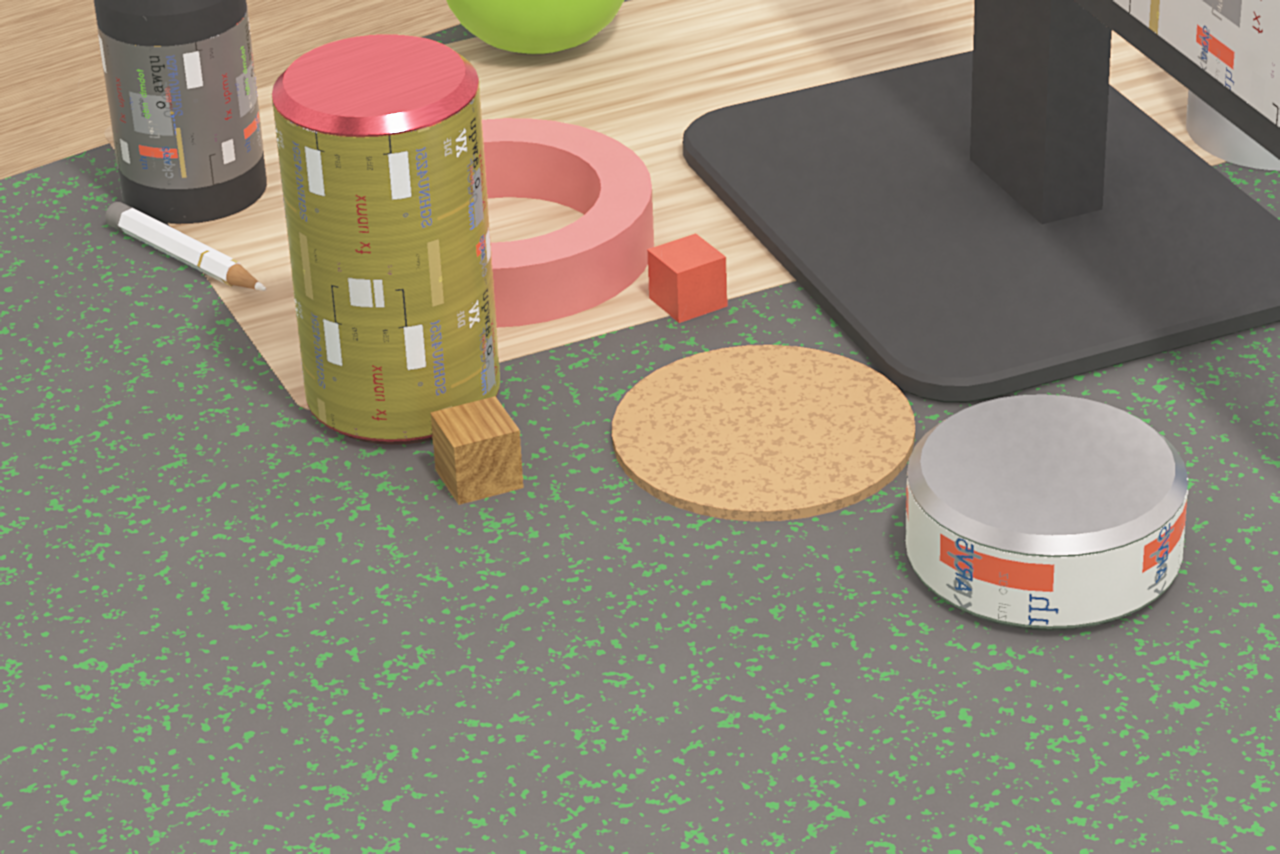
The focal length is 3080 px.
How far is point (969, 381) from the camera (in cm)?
102.5
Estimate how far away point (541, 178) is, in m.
1.153
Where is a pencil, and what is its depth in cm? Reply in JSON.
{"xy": [180, 246], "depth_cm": 112.2}
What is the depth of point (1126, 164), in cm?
114.5
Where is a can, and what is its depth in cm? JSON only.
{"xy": [1046, 512], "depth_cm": 91.6}
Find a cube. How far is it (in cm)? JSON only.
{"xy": [477, 450], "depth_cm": 98.4}
